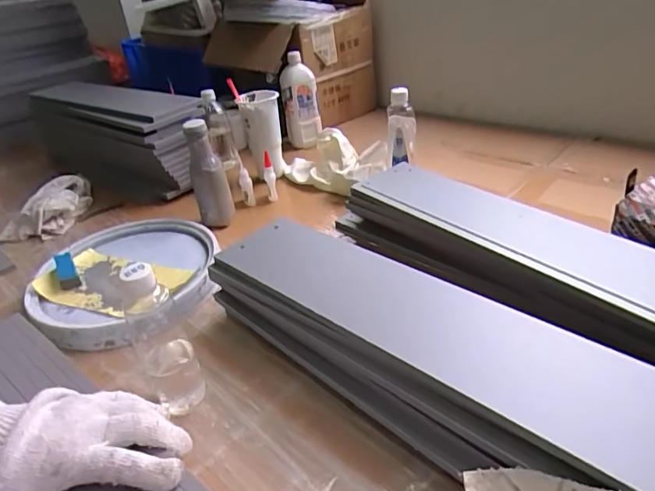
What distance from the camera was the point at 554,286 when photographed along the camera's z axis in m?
0.592

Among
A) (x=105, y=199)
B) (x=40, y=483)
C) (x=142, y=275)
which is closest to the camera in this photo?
(x=40, y=483)

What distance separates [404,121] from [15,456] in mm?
829

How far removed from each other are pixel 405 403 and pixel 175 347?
282 millimetres

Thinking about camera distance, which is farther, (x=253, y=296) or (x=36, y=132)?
(x=36, y=132)

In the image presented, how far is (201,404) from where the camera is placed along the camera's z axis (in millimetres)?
587

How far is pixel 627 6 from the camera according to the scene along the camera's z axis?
1214 mm

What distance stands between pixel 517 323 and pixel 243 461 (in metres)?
0.327

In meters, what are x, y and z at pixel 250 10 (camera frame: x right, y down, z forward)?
(-0.201, -0.616, 1.275)

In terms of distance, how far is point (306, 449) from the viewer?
51.9 cm

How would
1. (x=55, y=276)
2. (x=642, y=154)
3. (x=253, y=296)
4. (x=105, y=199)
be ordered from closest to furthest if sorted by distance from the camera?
(x=253, y=296) → (x=55, y=276) → (x=642, y=154) → (x=105, y=199)

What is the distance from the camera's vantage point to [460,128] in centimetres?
128.4

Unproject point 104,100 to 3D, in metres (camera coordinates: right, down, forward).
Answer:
(-0.581, -0.380, 1.272)

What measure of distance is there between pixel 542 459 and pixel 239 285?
399 millimetres

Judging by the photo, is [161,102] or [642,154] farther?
[161,102]

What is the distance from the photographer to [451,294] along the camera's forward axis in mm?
572

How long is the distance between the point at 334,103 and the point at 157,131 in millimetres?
524

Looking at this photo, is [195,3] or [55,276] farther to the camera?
[195,3]

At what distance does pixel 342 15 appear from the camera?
1305 millimetres

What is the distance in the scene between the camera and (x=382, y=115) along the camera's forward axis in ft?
4.615

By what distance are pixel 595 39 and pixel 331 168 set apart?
0.872 m

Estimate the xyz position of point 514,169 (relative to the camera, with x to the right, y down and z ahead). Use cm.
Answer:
(40.0, -16.3, 104.2)

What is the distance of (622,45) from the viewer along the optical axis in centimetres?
131.9
